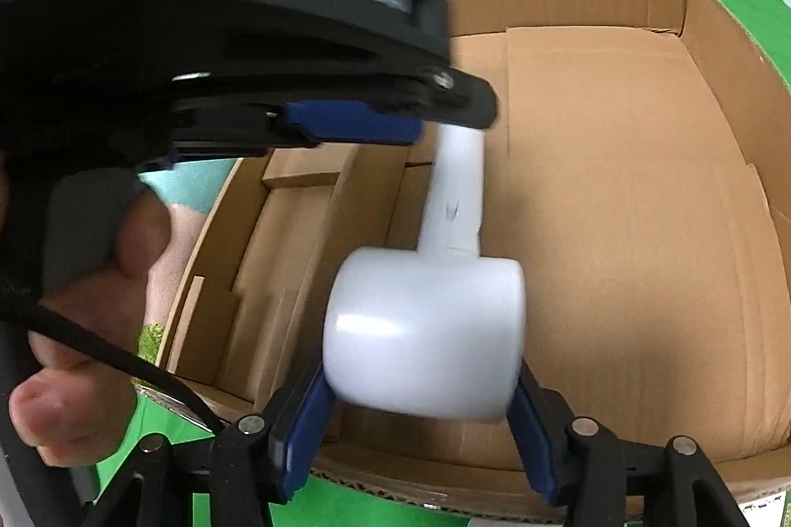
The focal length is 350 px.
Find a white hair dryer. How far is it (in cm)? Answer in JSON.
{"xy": [424, 329], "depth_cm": 8.8}
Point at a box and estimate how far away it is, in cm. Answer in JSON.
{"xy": [663, 193], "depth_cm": 15.0}
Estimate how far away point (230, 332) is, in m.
0.19
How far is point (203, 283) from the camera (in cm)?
16.8
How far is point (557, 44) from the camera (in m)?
0.22
